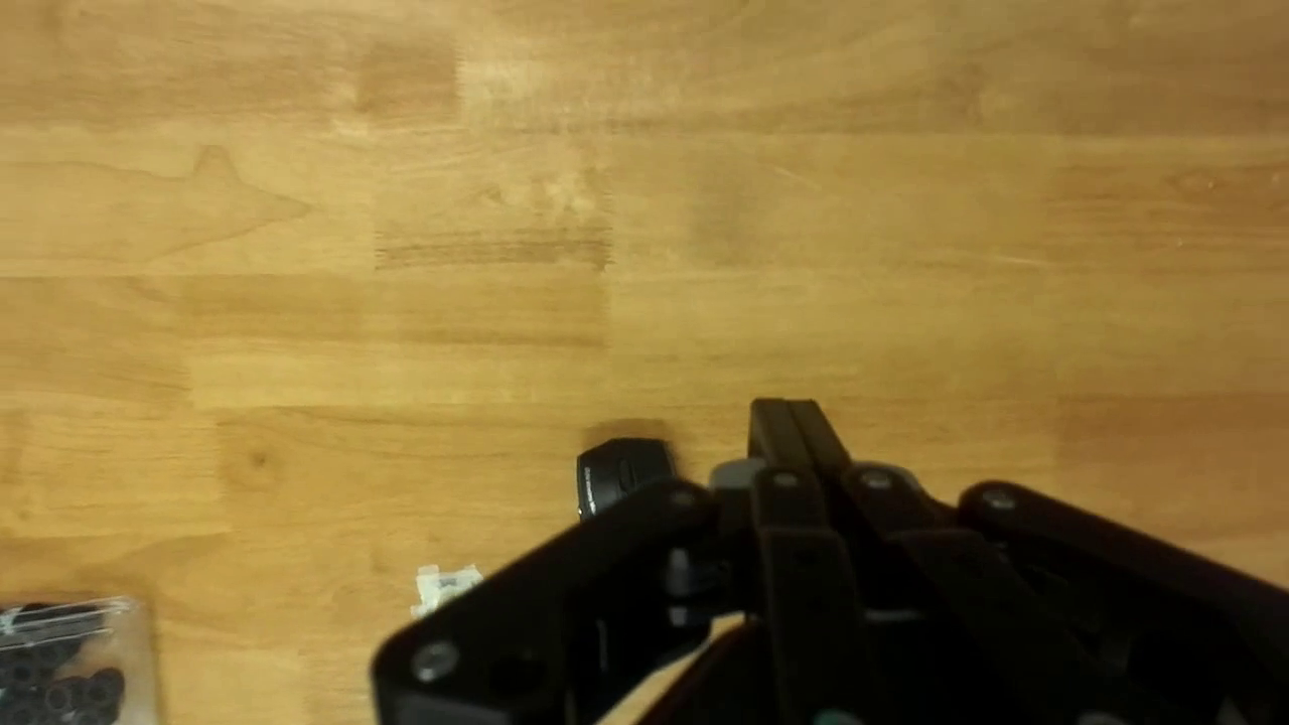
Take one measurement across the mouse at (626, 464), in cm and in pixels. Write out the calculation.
True size: about 5.8 cm
Opposite edges: (577, 489), (667, 445)
Size in pixels = sqrt((667 - 577)^2 + (489 - 445)^2) = 100 px
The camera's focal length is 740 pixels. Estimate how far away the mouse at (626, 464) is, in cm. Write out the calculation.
Depth = focal length * true size / size in pixels = 740 * 5.8 / 100 = 42.9 cm
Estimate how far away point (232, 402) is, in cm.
43.6
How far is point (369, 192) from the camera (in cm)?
42.0
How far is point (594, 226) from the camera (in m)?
0.43
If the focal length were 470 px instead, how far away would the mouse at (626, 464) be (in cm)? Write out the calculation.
Depth = focal length * true size / size in pixels = 470 * 5.8 / 100 = 27.3 cm
